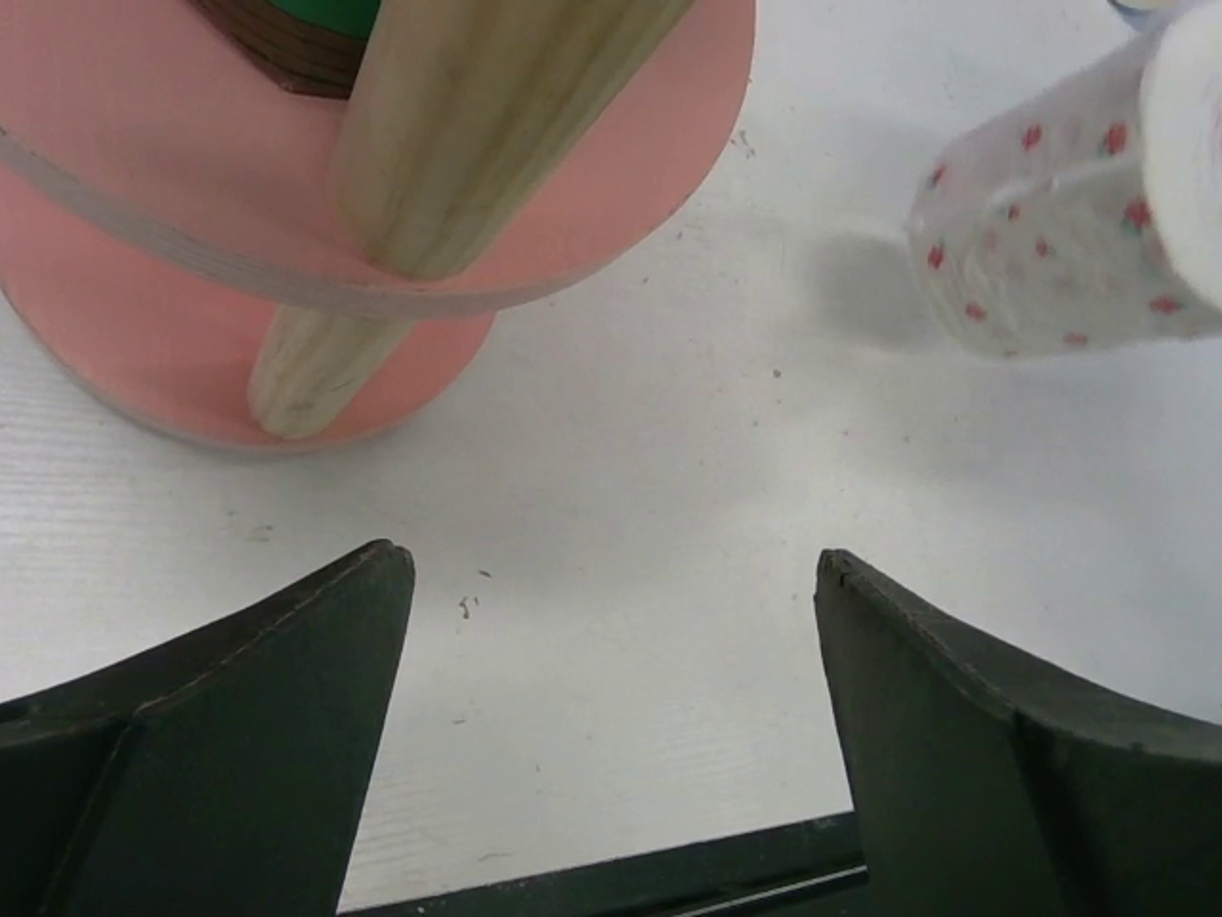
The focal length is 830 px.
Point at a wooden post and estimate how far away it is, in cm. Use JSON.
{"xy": [491, 75], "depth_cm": 9.1}
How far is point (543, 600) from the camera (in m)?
0.353
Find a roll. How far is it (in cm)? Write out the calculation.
Position in the image: (1098, 239)
Edge pixels: (1084, 69), (1182, 336)
Size in pixels = √((1182 − 1084)² + (336 − 69)²) = 284 px
Actual size ≈ 10.1 cm
Distance = focal length × actual size ÷ size in pixels = 830 × 10.1 ÷ 284 = 29.5 cm
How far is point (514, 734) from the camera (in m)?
0.339
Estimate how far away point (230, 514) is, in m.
0.301
